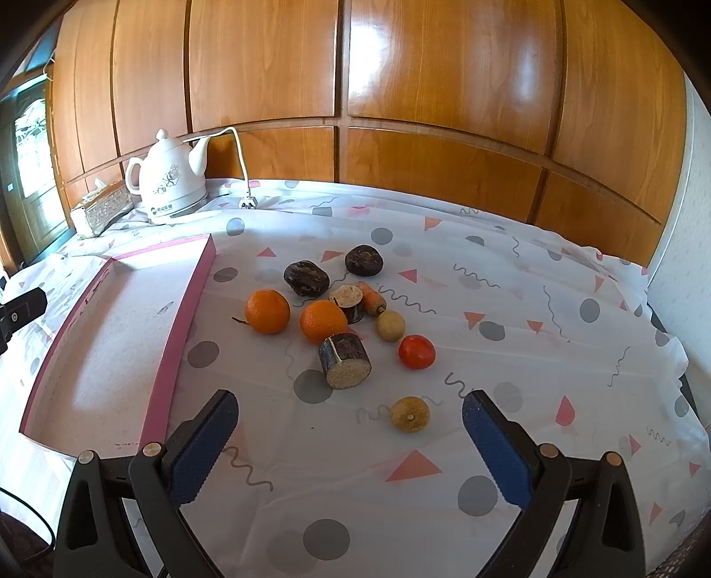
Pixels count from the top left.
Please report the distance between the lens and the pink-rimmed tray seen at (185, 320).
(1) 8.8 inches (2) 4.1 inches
(1) 8.8 inches
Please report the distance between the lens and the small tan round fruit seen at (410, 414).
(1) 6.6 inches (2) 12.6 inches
(1) 6.6 inches
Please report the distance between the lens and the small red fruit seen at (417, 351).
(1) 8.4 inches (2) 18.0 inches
(1) 8.4 inches
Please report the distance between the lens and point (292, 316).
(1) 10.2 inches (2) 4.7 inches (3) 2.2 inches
(1) 10.2 inches
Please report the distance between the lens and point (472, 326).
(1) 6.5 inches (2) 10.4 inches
(2) 10.4 inches
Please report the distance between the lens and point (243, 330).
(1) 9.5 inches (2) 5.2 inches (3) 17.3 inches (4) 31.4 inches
(1) 9.5 inches
